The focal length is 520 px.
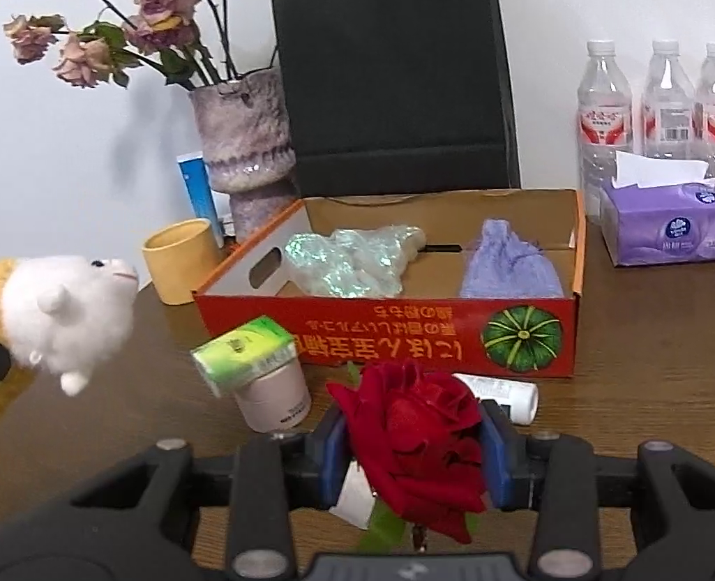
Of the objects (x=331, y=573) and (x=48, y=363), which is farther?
(x=48, y=363)

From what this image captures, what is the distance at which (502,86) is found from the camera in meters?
0.498

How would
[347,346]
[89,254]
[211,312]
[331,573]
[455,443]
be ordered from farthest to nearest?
[89,254]
[211,312]
[347,346]
[455,443]
[331,573]

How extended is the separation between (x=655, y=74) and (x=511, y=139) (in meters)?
0.195

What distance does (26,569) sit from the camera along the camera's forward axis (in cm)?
4.9

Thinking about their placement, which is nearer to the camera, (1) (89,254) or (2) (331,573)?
(2) (331,573)

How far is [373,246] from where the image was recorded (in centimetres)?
51.7

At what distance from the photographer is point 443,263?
1.856 ft

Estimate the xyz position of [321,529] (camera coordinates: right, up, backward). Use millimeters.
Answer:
(-24, -143, -290)

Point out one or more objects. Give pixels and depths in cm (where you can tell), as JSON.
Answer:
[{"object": "shiny green bag", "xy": [352, 261], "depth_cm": 51.2}, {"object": "green packet", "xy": [244, 353], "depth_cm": 35.4}, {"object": "pink jar", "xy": [275, 397], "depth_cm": 36.4}, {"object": "white bottle", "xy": [506, 397]}, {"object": "purple tissue pack", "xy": [666, 222], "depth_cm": 44.6}, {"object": "purple pouch", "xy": [509, 261], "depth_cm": 48.9}]

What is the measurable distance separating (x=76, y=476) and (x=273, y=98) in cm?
50.1

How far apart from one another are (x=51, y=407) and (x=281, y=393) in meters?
0.295

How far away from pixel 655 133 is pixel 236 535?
60.4 cm

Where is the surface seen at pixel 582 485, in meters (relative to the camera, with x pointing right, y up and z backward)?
(0.035, -0.031, -0.072)

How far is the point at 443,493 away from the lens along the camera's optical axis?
118mm

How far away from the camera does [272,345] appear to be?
35.4 cm

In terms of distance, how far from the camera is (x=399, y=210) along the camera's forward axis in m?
0.594

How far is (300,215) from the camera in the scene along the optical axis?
628 millimetres
